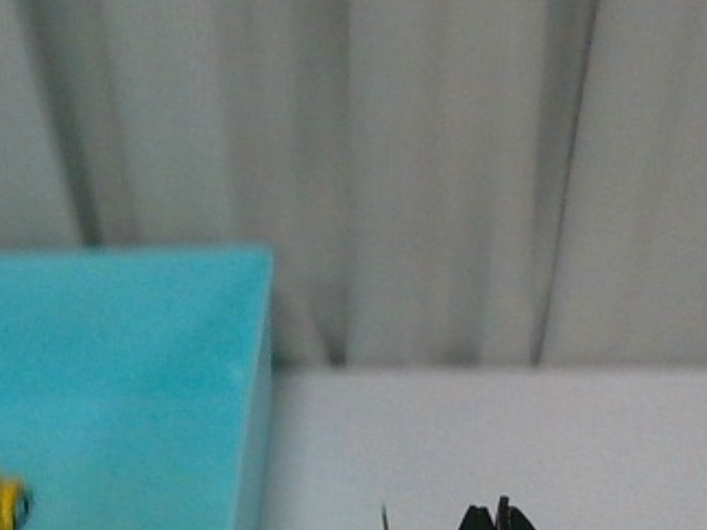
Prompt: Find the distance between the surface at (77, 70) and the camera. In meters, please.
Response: roughly 0.483 m

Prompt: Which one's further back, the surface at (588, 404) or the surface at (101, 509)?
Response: the surface at (588, 404)

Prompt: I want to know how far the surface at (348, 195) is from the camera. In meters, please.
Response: roughly 0.510 m

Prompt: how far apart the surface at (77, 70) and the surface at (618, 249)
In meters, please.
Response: roughly 0.322 m

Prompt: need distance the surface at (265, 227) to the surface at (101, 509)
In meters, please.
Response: roughly 0.183 m

